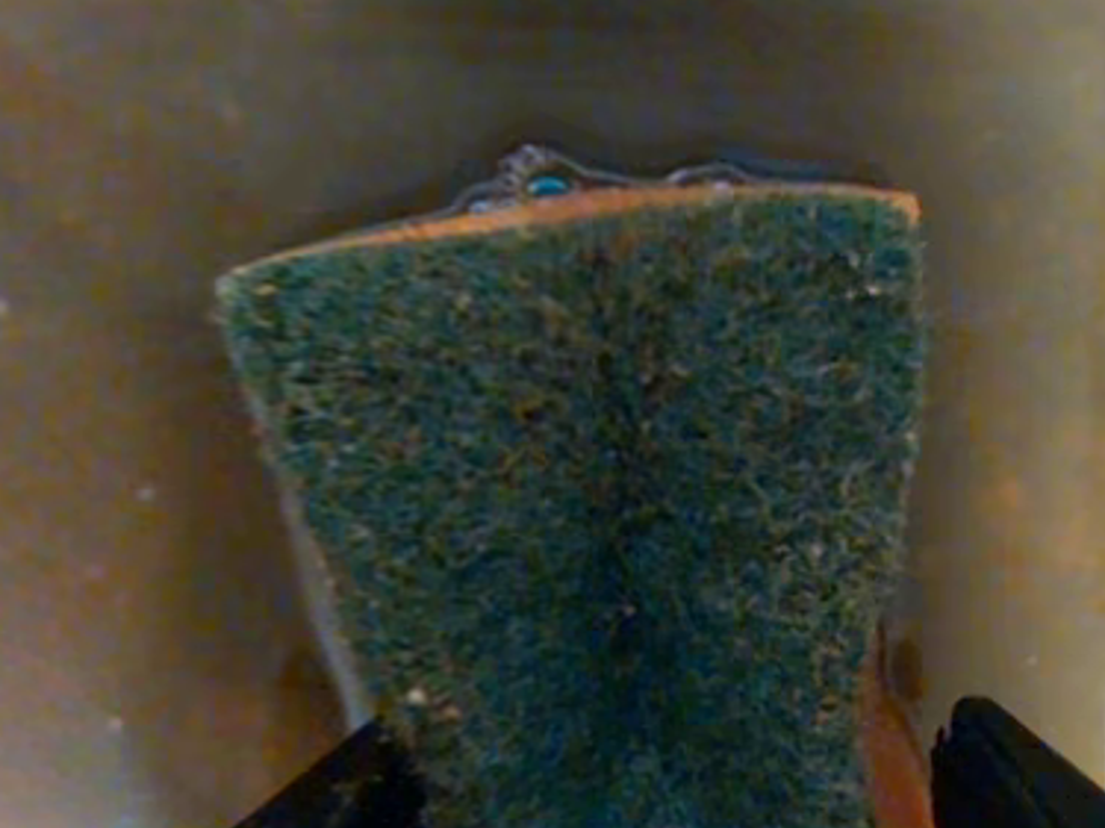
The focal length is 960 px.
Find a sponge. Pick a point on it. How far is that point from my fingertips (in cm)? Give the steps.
Where the fingertips would meet: pixel (684, 748), depth ~ 9.5 cm
Sponge: pixel (584, 381), depth ~ 7.8 cm
Forward = object depth - fingertip depth = 7.8 - 9.5 = -1.7 cm
Right of the fingertips ~ -0.8 cm
Down from the fingertips ~ -3.6 cm
Total distance = sqrt(forward**2 + right**2 + down**2) = sqrt((-1.7)**2 + (-0.8)**2 + (-3.6)**2) = 4.1 cm
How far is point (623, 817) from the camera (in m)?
0.086
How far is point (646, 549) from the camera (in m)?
0.081
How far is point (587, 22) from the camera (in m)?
0.093
